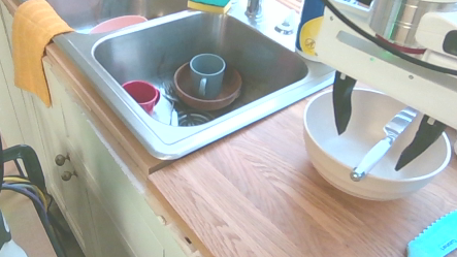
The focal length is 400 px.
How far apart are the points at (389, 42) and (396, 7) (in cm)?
4.5
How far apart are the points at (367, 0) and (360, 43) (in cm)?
4.8
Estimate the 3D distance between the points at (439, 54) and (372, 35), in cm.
7.3
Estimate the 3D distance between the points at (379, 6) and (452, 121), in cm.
13.6
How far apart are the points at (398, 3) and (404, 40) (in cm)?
3.7
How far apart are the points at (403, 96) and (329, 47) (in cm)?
9.9
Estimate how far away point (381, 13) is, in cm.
39.9
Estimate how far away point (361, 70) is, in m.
0.466
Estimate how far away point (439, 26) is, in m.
0.363
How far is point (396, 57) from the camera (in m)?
0.429
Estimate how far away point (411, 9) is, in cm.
37.2
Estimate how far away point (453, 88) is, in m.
0.390
